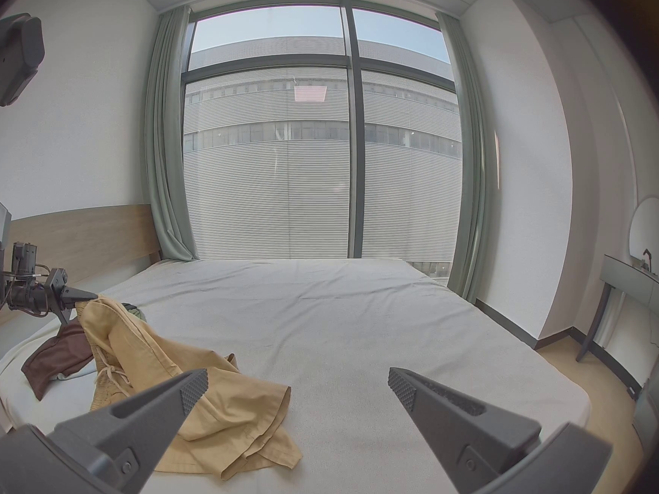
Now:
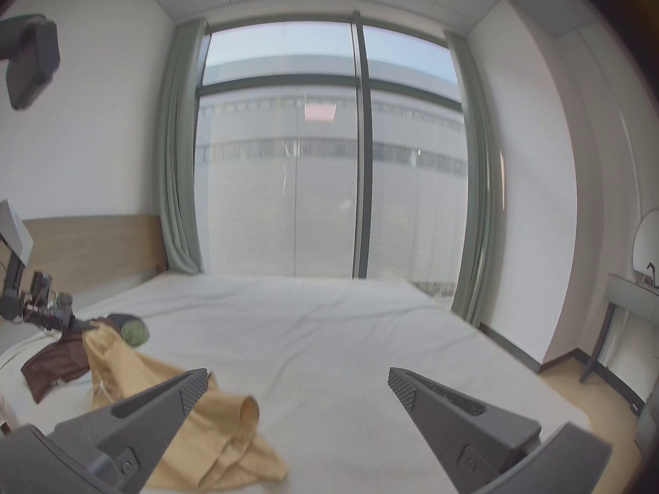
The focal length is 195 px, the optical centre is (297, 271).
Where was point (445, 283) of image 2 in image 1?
[441, 263]
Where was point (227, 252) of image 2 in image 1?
[221, 238]
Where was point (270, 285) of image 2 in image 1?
[265, 268]
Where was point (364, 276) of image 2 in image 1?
[359, 256]
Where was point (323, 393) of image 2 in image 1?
[322, 367]
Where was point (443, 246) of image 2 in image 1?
[437, 226]
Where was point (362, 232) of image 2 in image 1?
[356, 212]
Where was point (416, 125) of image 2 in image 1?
[408, 106]
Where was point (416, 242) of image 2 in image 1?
[410, 222]
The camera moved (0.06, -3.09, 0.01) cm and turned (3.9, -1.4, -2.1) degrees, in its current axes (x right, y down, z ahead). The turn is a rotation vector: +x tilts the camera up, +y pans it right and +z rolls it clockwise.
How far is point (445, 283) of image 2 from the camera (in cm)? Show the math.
Match in image 1: (441, 263)
Lens distortion: too large to triangulate
Depth by eye ≈ 146.2 cm
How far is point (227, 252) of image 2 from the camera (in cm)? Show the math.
Match in image 1: (221, 238)
Lens distortion: small
Without the rotation = (221, 238) rotated by (-3.9, 1.4, 2.1) degrees = (228, 249)
Disparity in y = 249 − 252 = -3 px, too small to triangulate
Depth by eye ≈ 159.5 cm
